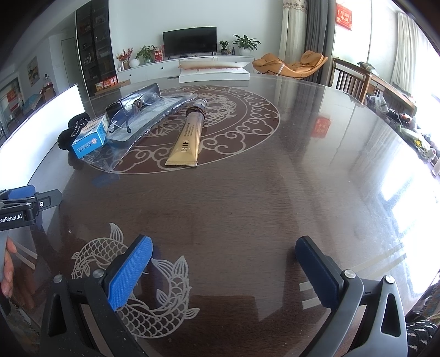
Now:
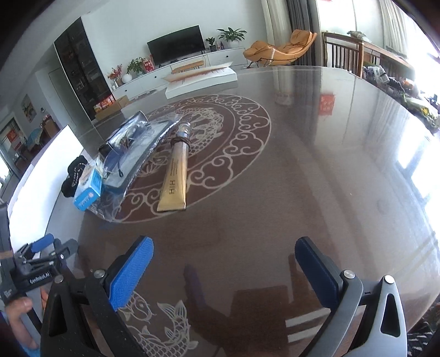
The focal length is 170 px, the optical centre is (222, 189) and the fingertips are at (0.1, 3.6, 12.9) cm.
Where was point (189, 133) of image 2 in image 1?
[204, 109]
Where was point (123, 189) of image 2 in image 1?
[129, 144]
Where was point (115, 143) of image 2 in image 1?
[127, 105]
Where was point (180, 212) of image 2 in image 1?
[189, 169]
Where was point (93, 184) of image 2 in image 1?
[99, 132]
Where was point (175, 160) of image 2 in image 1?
[191, 125]
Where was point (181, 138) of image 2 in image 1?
[199, 108]
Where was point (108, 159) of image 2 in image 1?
[116, 116]
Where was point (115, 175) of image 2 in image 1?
[122, 131]
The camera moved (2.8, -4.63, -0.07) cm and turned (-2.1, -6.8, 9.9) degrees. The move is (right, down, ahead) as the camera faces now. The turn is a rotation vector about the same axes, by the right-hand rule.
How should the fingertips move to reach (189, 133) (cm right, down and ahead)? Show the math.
Same point in image 1: (204, 109)
Lens distortion: too large to triangulate
Depth ≈ 23.3 cm
Right of the camera ≈ -4.8 cm
Down from the camera ≈ -8.0 cm
From the fingertips = (right, down, depth) − fingertips = (-4.8, -8.0, 23.3) − (0.1, 3.6, 12.9) = (-4.9, -11.6, 10.4) cm
Between the fingers? no
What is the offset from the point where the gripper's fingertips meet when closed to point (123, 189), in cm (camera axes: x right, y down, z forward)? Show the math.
Same point in image 1: (129, 144)
Lens distortion: too large to triangulate
Depth ≈ 20.5 cm
Right of the camera ≈ -13.6 cm
Down from the camera ≈ 0.1 cm
From the fingertips = (right, down, depth) − fingertips = (-13.6, 0.1, 20.5) − (0.1, 3.6, 12.9) = (-13.7, -3.5, 7.6) cm
Between the fingers? no
